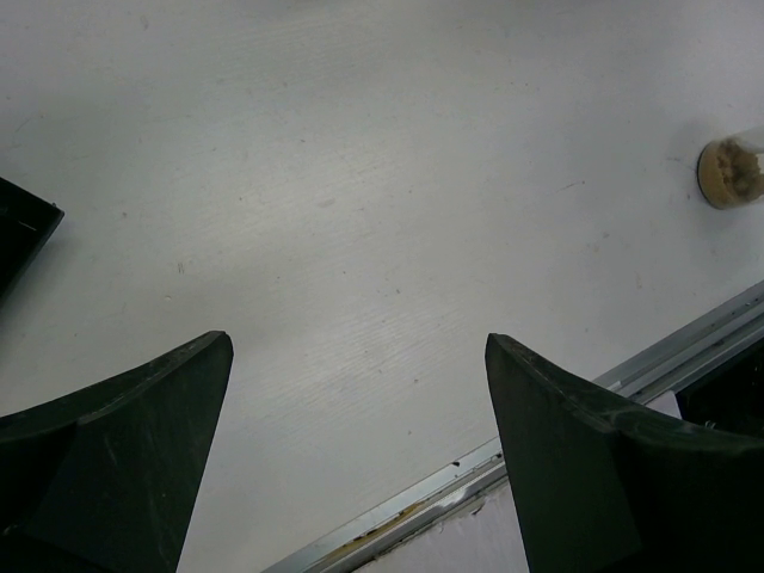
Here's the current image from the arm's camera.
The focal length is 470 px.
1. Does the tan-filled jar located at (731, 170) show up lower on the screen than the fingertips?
no
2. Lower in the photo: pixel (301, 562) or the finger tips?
pixel (301, 562)
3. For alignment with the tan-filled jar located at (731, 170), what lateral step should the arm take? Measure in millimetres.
308 to the right
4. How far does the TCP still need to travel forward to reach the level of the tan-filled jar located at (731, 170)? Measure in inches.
9.8
